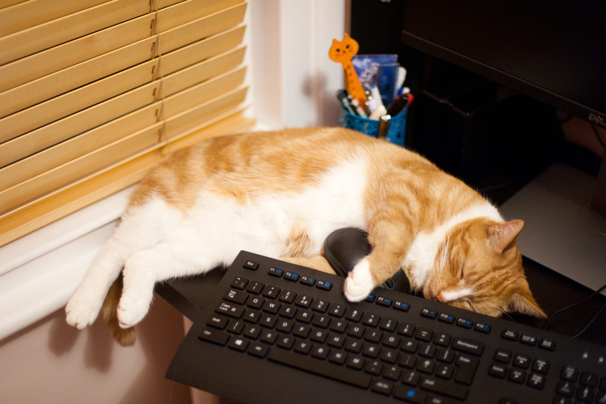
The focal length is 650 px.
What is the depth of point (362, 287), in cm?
63.3
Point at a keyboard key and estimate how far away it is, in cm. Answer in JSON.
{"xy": [319, 367], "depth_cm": 58.8}
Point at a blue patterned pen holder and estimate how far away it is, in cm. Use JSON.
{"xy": [374, 126], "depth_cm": 87.4}
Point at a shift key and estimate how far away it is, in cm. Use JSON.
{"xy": [444, 387], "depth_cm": 57.0}
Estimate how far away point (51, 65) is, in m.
0.696
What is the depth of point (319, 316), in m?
0.624
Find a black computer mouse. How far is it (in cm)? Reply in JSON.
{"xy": [353, 253], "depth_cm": 72.3}
